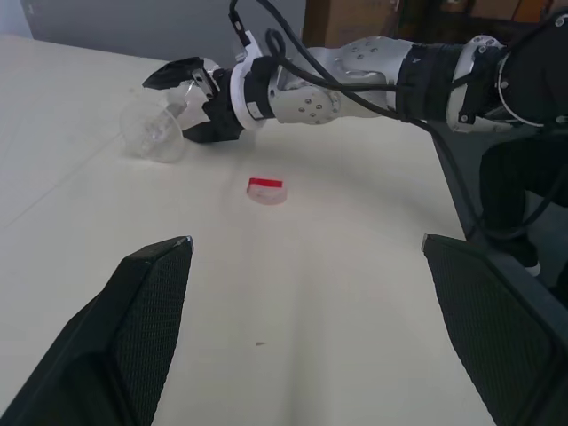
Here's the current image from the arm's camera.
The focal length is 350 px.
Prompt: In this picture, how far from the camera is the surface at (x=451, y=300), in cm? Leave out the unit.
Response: 8.7

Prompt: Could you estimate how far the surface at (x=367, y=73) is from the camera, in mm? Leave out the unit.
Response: 292

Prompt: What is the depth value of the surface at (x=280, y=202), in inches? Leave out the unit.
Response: 13.9

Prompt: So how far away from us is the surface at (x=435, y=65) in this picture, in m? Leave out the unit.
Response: 0.271

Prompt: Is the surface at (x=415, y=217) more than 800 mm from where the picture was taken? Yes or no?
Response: no

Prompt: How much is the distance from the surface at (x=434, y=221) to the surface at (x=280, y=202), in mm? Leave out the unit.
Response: 156

